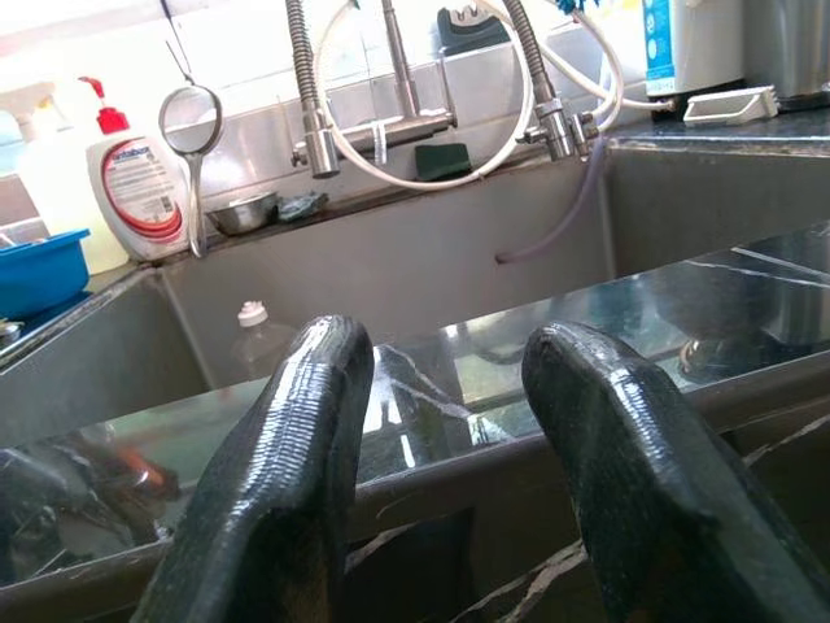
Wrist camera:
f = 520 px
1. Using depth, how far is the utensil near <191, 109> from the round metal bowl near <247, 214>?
13.6 cm
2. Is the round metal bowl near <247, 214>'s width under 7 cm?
yep
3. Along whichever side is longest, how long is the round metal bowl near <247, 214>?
6.8 cm
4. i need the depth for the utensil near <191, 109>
57.7 cm
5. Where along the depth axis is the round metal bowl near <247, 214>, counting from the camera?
56.8 cm
